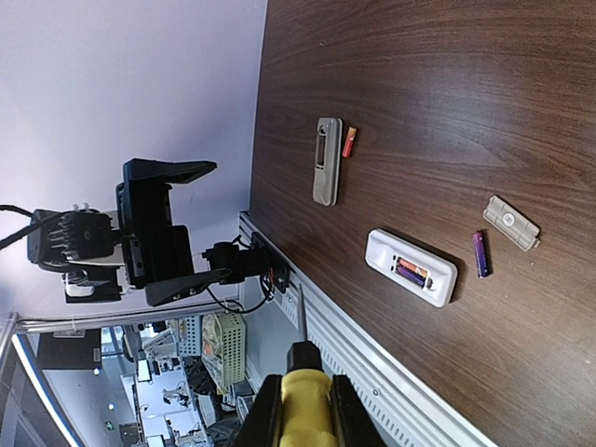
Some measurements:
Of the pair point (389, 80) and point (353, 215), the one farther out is point (353, 215).
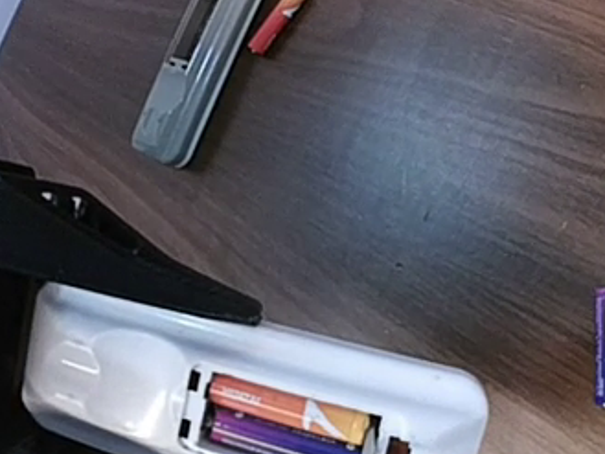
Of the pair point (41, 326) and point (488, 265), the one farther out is point (488, 265).
